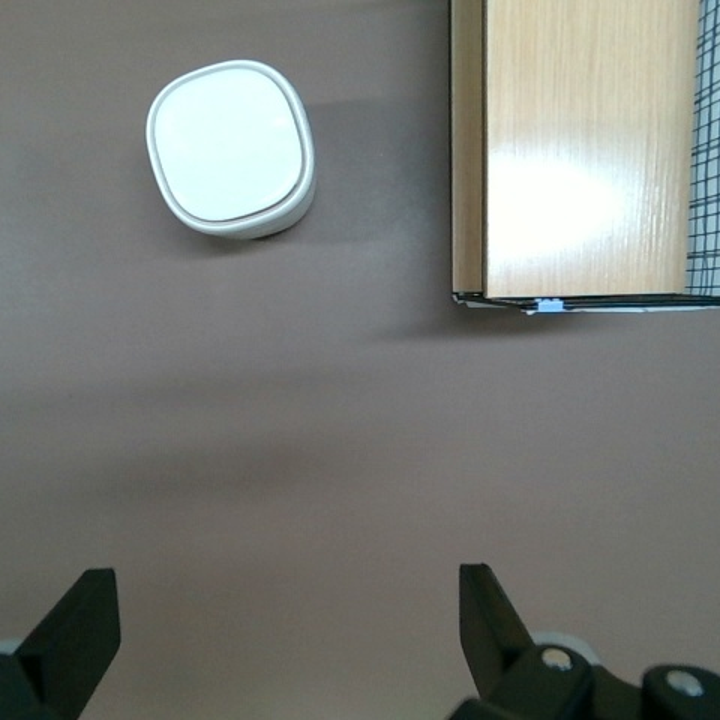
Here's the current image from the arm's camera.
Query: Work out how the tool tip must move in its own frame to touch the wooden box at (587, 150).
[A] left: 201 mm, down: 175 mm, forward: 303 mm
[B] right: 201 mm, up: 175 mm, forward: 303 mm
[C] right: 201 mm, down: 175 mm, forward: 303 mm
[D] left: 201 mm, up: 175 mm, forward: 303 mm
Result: B
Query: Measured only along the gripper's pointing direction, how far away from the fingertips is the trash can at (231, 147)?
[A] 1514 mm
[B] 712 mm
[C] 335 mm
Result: C
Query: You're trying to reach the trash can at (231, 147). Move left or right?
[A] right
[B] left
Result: B
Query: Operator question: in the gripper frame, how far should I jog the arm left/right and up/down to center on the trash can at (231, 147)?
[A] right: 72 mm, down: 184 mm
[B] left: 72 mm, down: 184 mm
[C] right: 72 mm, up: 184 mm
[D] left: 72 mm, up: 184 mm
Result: D
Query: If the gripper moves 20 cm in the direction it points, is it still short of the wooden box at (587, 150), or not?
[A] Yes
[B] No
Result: A
